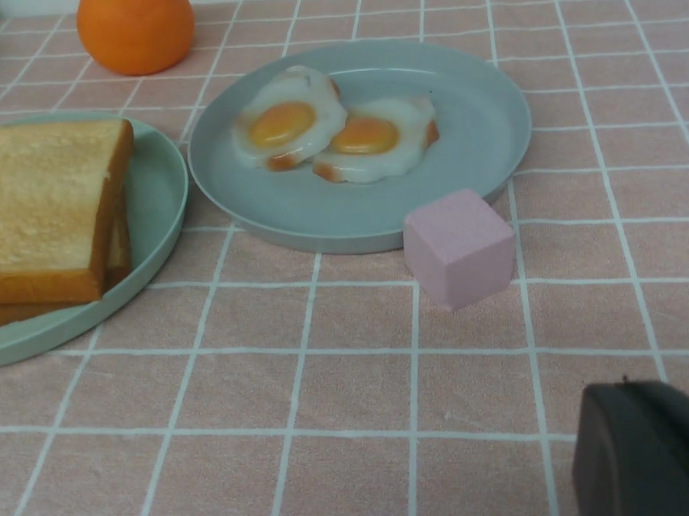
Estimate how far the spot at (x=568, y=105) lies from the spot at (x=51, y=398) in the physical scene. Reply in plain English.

About 31.6 cm, straight-line.

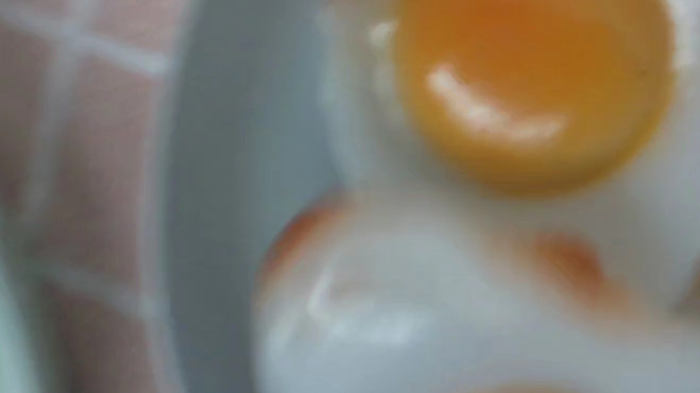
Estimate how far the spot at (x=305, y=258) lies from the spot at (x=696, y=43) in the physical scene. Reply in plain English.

About 6.1 cm, straight-line.

